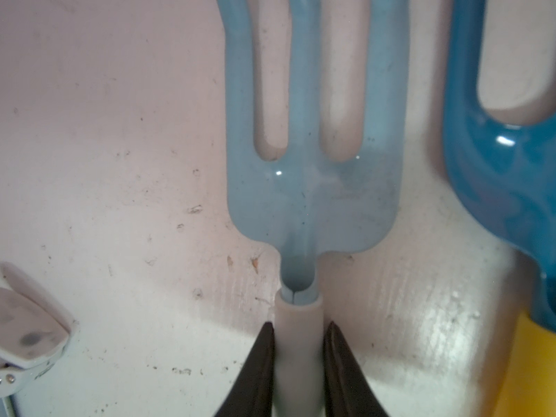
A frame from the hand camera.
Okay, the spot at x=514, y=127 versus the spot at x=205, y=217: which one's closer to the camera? the spot at x=514, y=127
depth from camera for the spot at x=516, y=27 That's 0.061 m.
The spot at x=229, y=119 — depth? Depth: 0.092 m.
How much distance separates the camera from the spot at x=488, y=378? I'd say 0.079 m.
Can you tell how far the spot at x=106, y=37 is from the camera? It's roughly 0.107 m from the lens.
